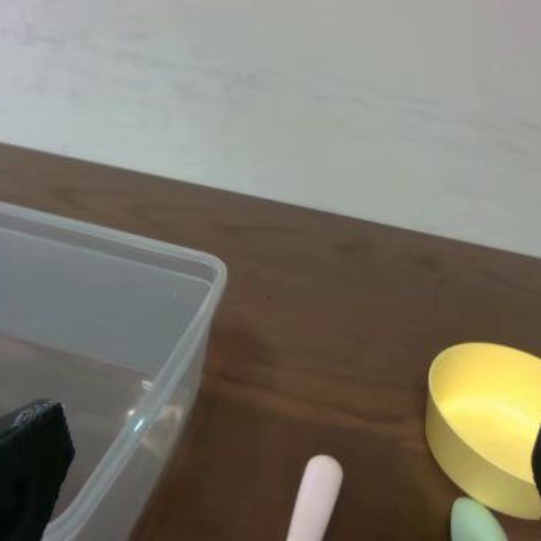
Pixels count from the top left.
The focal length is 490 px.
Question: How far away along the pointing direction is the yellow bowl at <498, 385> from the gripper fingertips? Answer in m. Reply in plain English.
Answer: Moving straight along its axis, the tool tip reaches the level of the yellow bowl at <498, 385> after 0.221 m.

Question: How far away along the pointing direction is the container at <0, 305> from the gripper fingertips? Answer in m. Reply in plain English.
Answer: Moving straight along its axis, the tool tip reaches the level of the container at <0, 305> after 0.212 m.

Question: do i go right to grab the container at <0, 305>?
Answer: nope

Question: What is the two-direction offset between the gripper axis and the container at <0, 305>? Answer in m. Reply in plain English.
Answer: To line the gripper up with the container at <0, 305> in its own frame, it should move 0.199 m left and 0.087 m down.

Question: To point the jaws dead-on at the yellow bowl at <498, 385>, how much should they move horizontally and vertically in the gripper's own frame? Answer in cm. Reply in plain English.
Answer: To line the gripper up with the yellow bowl at <498, 385> in its own frame, it should move 14.9 cm right and 15.7 cm down.

